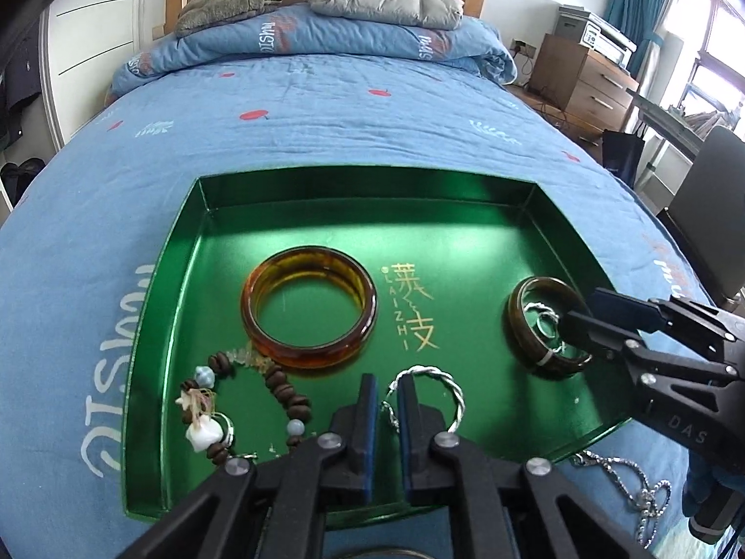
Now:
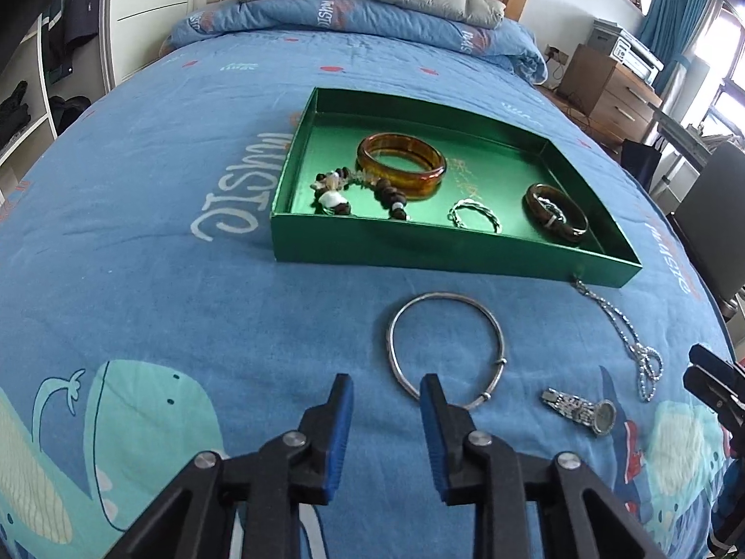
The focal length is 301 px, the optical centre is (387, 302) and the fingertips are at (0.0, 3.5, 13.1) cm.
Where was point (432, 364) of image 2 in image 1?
out of view
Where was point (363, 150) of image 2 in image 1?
[245, 310]
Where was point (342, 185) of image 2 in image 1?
[210, 402]
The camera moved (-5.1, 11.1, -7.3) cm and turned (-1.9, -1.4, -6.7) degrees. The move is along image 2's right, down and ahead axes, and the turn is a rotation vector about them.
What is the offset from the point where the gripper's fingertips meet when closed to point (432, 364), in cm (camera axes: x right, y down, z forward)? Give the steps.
Same point in image 1: out of view, so can't triangulate
Estimated depth ≈ 15.3 cm
Right of the camera = (x - centre x) × depth / focal length = (432 - 387) × 15.3 / 301 = 2.3 cm
Down from the camera = (y - centre y) × depth / focal length = (364 - 302) × 15.3 / 301 = 3.2 cm
From the fingertips = (right, down, depth) - fingertips = (2.3, 3.2, 15.3) - (0.0, 3.5, 13.1) = (2.3, -0.3, 2.2) cm
Is that point where the fingertips would close? no
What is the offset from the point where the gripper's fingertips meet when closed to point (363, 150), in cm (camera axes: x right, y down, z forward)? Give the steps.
Same point in image 1: (245, 310)
Lens distortion: too large to triangulate
Estimated depth ≈ 21.7 cm
Right of the camera ≈ -1.9 cm
Down from the camera ≈ -12.1 cm
From the fingertips = (right, down, depth) - fingertips = (-1.9, -12.1, 21.7) - (0.0, 3.5, 13.1) = (-1.9, -15.6, 8.6) cm
Is that point where the fingertips would close? no
